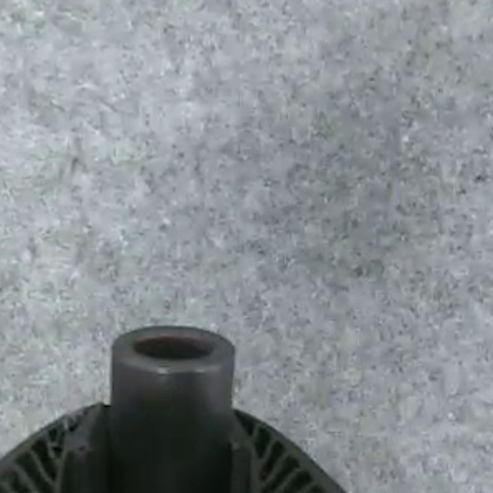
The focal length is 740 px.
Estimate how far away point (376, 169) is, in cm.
26.8
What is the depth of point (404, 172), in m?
0.269
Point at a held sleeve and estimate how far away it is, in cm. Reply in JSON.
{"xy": [171, 406], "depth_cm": 11.9}
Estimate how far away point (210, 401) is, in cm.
12.1
